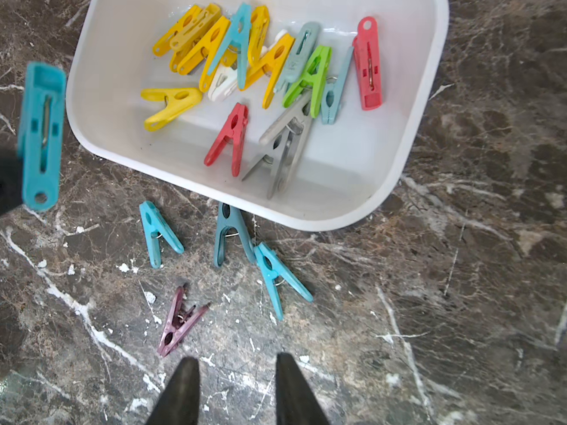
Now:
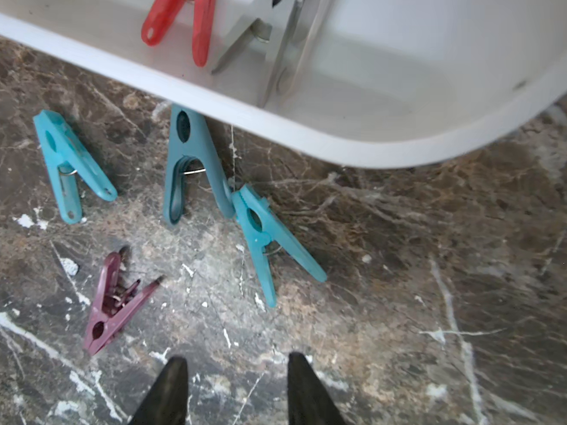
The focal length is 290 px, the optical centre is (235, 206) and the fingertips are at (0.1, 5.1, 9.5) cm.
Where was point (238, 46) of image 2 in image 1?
[256, 166]
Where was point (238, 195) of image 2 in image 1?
[258, 248]
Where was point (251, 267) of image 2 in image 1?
[266, 294]
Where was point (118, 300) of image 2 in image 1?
[181, 318]
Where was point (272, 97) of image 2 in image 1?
[275, 192]
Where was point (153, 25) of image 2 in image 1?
[210, 156]
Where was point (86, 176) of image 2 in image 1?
[167, 238]
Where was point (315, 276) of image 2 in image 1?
[307, 299]
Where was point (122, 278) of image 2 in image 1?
[184, 304]
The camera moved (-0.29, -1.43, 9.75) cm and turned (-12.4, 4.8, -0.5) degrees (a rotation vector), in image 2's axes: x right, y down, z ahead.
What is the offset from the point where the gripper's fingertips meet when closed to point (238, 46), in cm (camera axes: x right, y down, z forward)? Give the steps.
Same point in image 1: (256, 166)
Lens distortion: small, but non-square pixels can throw off triangulation
Estimated depth ≈ 13.0 cm
Right of the camera ≈ 0.1 cm
Down from the camera ≈ -6.7 cm
Offset = (right, down, depth) - fingertips = (0.1, -6.7, 13.0) - (0.1, 5.1, 9.5) = (0.0, -11.8, 3.5) cm
Would closing now pinch that exact spot? no
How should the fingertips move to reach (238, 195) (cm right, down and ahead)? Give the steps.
Same point in image 1: (258, 248)
Lens distortion: small, but non-square pixels can throw off triangulation
Estimated depth ≈ 13.4 cm
Right of the camera = (x - centre x) * depth / focal length = (238 - 235) * 13.4 / 290 = 0.1 cm
Down from the camera = (y - centre y) * depth / focal length = (195 - 206) * 13.4 / 290 = -0.5 cm
Offset = (right, down, depth) - fingertips = (0.1, -0.5, 13.4) - (0.1, 5.1, 9.5) = (0.0, -5.6, 3.9) cm
Would closing now pinch that exact spot? no
